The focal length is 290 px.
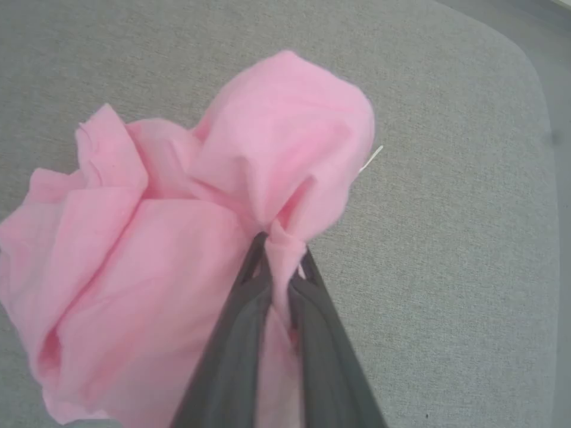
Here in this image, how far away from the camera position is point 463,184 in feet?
0.822

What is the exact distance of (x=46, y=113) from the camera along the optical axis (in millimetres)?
183

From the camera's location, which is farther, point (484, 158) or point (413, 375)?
point (484, 158)

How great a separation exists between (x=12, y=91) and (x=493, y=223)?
14.71 inches

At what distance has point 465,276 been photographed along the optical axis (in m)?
0.233

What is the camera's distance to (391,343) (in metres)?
0.208

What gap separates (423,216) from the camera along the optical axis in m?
0.235

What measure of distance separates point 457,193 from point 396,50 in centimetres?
13.9

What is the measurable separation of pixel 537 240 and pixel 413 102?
15.8 centimetres

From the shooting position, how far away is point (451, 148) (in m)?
0.255

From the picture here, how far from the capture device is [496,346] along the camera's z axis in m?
0.226

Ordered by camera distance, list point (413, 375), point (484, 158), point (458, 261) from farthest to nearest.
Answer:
point (484, 158)
point (458, 261)
point (413, 375)

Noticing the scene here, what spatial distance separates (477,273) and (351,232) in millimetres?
109

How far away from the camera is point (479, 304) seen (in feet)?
0.756

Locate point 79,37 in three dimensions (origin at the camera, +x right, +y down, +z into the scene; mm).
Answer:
(-150, -129, 199)

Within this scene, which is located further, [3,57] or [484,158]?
[484,158]

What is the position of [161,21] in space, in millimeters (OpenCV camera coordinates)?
(-96, -150, 218)

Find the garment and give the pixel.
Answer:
(143, 255)

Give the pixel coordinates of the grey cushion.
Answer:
(6, 60)
